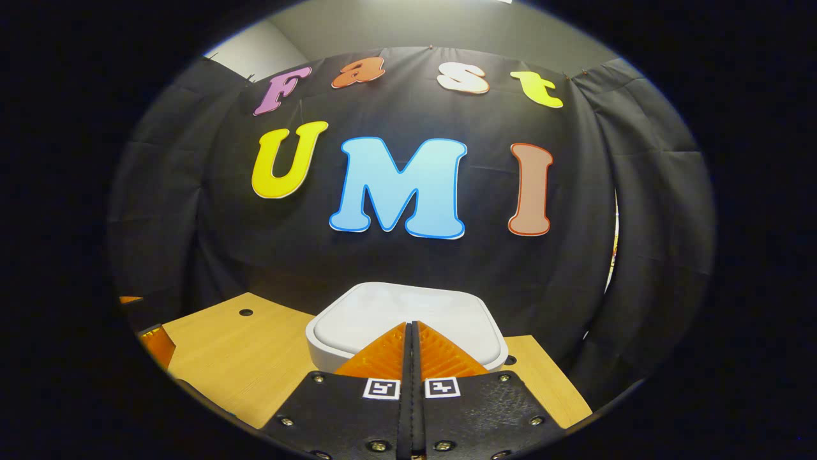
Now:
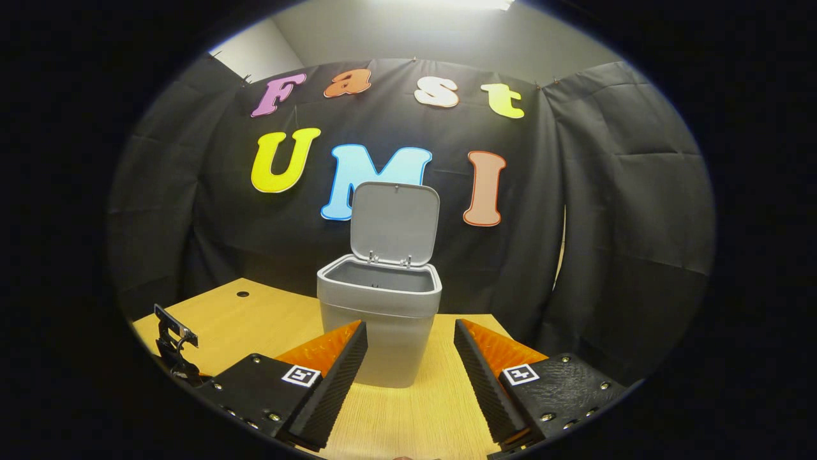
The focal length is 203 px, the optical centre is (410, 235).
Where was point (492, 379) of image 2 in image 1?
on the gripper
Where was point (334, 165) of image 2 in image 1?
[345, 163]
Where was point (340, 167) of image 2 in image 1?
[352, 164]
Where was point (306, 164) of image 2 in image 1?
[311, 163]
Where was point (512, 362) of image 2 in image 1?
on the gripper
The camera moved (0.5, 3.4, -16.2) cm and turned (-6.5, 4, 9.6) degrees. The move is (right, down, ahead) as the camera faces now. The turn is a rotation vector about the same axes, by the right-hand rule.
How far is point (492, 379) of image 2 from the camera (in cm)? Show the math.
In image 1: it moves with the camera, so can't triangulate
Estimated depth ≈ 6.4 cm
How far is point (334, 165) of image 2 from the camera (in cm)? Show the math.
In image 1: (345, 163)
Lens distortion: too large to triangulate
Estimated depth ≈ 62.7 cm
